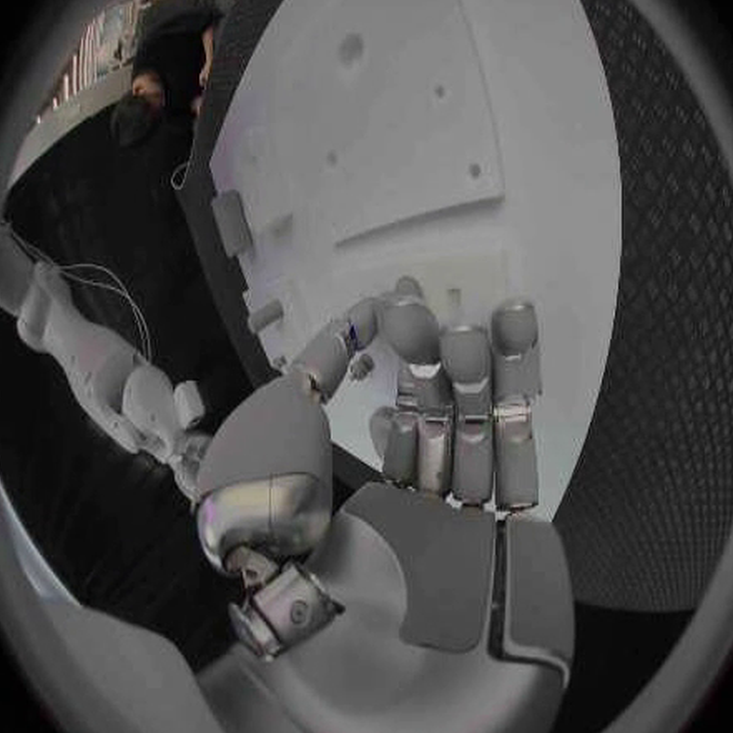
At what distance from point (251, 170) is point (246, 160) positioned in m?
0.010

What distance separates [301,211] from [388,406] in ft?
0.484

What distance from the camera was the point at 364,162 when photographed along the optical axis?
0.100m

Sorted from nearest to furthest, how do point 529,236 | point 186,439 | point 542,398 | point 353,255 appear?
point 529,236
point 542,398
point 353,255
point 186,439

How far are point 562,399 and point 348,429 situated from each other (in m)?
0.228

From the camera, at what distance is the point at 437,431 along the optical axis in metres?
0.098

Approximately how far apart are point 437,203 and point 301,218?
11.3 cm

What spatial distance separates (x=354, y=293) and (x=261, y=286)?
154 mm

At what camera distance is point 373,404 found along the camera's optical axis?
0.213 metres

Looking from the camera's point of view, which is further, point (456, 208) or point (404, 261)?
point (404, 261)

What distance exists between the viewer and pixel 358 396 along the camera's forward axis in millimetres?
224

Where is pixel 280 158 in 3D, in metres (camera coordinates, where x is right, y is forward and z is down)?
(-0.069, 0.142, -0.130)

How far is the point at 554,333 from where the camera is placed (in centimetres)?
8.4

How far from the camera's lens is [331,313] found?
181 millimetres

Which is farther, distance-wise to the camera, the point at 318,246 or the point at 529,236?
the point at 318,246

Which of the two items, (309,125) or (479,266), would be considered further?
(309,125)

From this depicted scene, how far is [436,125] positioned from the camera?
0.071 meters

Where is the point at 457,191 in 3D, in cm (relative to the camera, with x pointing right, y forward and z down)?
(3.8, 8.0, -5.9)

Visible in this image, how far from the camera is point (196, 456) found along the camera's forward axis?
0.814 ft

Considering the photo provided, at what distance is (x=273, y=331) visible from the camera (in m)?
0.256

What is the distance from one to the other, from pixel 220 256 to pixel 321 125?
31.5 centimetres

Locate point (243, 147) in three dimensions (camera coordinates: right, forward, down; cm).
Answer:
(-10.2, 13.5, -14.2)

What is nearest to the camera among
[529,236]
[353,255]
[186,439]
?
[529,236]
